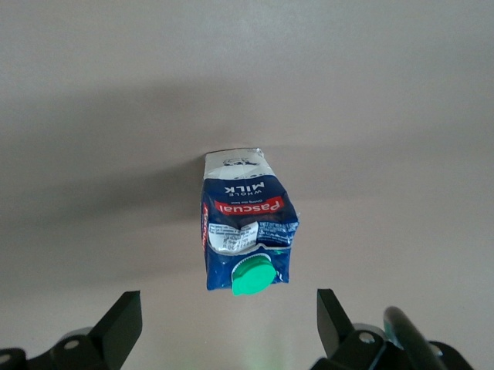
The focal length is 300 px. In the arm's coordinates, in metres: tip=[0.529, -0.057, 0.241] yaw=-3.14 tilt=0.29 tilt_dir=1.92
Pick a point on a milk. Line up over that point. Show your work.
Milk: at (247, 231)
Spot straight below the gripper: (225, 247)
Error right in the picture ≈ 0.015 m
Error up in the picture ≈ 0.011 m
Picture right, in the arm's axes = (cos(yaw), sin(yaw)) = (cos(-3.14), sin(-3.14)) = (-1.000, -0.002)
Picture up, in the arm's axes = (-sin(yaw), cos(yaw)) = (0.002, -1.000)
Move = error right × picture right + error up × picture up = 0.015 × (-1.000, -0.002) + 0.011 × (0.002, -1.000) = (-0.015, -0.011) m
New position = tip + move = (0.529, -0.057) + (-0.015, -0.011) = (0.514, -0.068) m
Distance to move = √((-0.015)² + (-0.011)²) = 0.019 m
Already lined up (within 0.02 m)? 0.019 < 0.02, so yes
